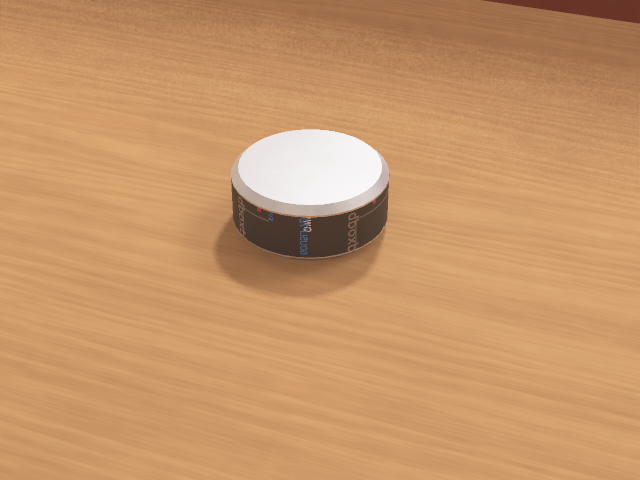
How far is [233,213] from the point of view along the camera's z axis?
2.004 feet

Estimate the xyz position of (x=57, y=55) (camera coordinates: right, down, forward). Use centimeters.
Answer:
(-18.4, -12.9, 79.0)

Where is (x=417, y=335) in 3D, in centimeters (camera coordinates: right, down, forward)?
(4.7, 4.6, 54.4)

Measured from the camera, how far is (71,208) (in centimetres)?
63.3

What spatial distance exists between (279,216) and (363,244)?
0.164 ft

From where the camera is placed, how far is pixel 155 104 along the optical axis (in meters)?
0.732

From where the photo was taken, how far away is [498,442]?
0.486m

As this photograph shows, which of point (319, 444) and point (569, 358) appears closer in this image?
point (319, 444)

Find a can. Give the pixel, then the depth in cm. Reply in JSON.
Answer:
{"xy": [310, 194], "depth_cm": 58.1}

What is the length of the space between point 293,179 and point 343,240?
4.2 centimetres

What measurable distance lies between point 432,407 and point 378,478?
0.049 m

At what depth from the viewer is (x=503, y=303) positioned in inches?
22.20

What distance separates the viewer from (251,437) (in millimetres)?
488

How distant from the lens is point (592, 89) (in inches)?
29.53

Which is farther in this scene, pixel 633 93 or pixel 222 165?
pixel 633 93

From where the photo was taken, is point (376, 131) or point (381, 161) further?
point (376, 131)

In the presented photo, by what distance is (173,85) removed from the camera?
754 mm

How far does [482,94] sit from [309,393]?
1.007 feet
